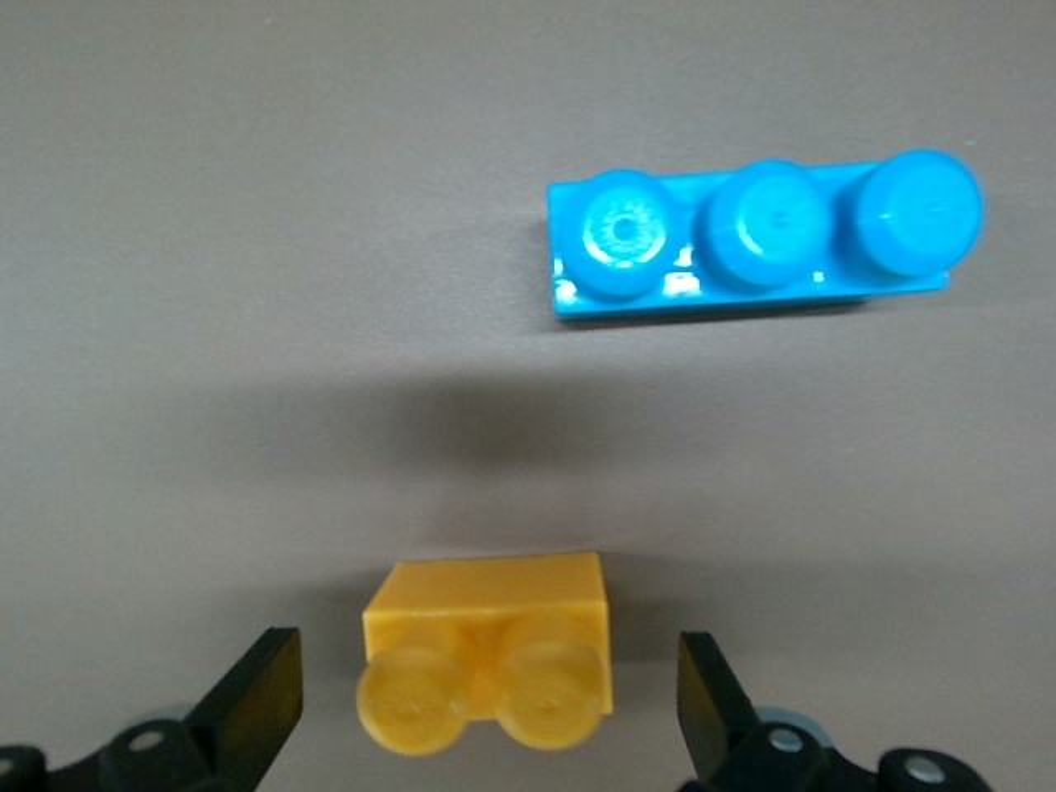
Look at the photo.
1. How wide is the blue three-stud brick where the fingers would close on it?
3 cm
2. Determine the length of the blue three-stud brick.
9 cm
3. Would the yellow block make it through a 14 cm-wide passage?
yep
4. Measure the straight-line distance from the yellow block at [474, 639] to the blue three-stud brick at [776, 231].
12 cm
